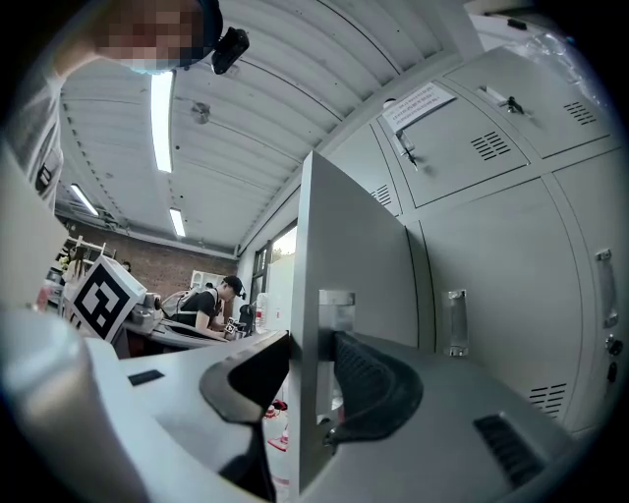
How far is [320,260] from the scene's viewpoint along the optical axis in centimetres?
10.8

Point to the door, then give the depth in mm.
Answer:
(354, 256), 127 mm

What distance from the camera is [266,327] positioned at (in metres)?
1.359

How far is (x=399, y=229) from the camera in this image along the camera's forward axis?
8.78 inches

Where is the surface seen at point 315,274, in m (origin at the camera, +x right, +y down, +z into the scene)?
(0.001, 0.014, 0.104)

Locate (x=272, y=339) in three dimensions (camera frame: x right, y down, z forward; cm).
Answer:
(-2.6, 5.2, 8.2)

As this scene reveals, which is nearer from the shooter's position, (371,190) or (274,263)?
(371,190)

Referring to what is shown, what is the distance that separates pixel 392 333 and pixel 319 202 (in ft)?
0.519

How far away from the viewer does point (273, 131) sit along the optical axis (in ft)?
4.156

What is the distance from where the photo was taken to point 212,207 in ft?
7.831

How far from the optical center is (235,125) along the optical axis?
114.0 centimetres

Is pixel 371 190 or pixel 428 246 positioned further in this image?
pixel 371 190

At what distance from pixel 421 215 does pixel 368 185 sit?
18.9 centimetres

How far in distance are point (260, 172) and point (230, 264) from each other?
3093 millimetres

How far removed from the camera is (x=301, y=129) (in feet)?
4.161

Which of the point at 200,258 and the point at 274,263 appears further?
the point at 200,258

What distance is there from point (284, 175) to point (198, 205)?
182.7cm

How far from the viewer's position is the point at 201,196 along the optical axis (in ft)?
6.848
